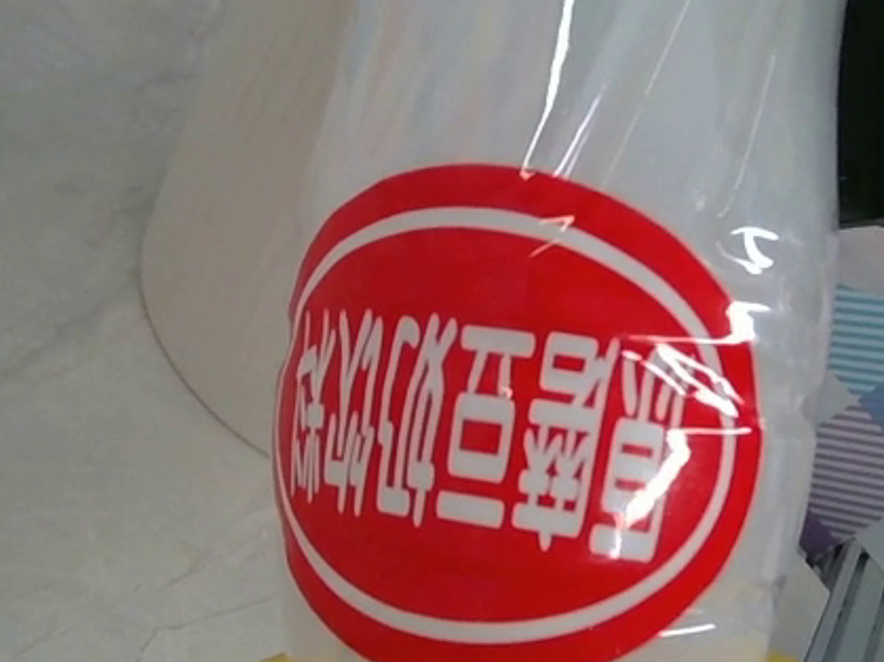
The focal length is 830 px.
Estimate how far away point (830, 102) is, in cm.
6.9
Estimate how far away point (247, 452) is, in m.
0.367
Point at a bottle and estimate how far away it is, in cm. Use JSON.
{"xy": [560, 308], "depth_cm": 5.7}
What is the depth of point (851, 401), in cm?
62.7
